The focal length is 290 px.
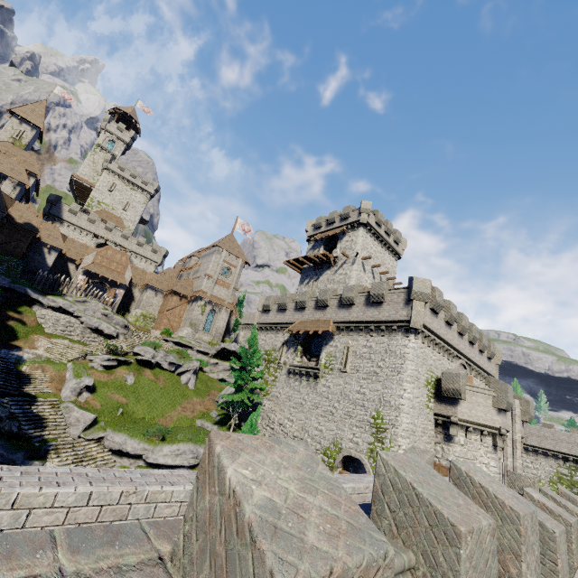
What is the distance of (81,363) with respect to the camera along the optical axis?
1089 inches

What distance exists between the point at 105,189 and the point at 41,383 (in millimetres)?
50718

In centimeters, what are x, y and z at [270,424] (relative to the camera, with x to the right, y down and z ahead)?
(-175, 1280, 2739)

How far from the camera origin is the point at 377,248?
3997cm

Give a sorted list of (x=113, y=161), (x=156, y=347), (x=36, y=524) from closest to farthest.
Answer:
(x=36, y=524), (x=156, y=347), (x=113, y=161)

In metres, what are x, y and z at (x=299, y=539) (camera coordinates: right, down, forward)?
(0.07, 1.73, 2.00)

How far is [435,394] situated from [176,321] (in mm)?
37059

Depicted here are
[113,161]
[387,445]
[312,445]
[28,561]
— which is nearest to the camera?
[28,561]

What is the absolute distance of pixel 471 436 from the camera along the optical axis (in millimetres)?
21156

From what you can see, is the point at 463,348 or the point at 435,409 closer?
the point at 435,409

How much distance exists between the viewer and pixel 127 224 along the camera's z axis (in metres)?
63.2

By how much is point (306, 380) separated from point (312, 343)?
400cm

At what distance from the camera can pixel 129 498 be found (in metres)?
5.02

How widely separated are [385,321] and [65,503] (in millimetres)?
21869

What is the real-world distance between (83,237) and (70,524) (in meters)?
61.2

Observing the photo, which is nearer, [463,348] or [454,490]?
[454,490]

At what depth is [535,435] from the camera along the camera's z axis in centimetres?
3978

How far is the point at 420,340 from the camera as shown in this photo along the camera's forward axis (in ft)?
72.5

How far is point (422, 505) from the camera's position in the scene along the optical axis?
3.79 metres

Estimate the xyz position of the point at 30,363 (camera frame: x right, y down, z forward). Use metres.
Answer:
(-21.70, 6.25, 24.23)

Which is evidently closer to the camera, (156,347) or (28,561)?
(28,561)

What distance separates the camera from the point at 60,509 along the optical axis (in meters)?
4.41

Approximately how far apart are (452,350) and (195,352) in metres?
32.5
